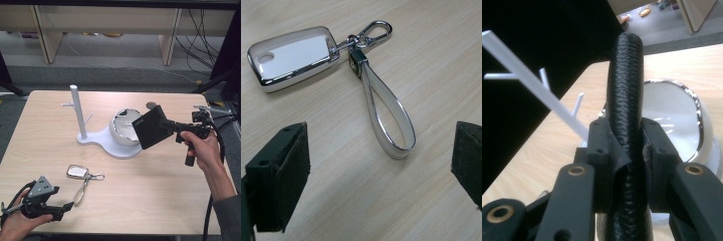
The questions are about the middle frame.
direct distance pixel [334, 221]–the fob at [292, 57]:
0.116 meters.
viewer distance to the fob at [292, 57]:
0.165 meters.
pixel [460, 94] camera depth:
0.180 meters.
nearest pick (pixel [337, 88], pixel [334, 221]):
Pixel [334, 221].
deeper of pixel [285, 231] and pixel [351, 48]:
Pixel [351, 48].
pixel [444, 59] z distance from camera:
0.197 meters.
3D dist pixel [351, 48] to pixel [444, 59]:
0.083 meters.
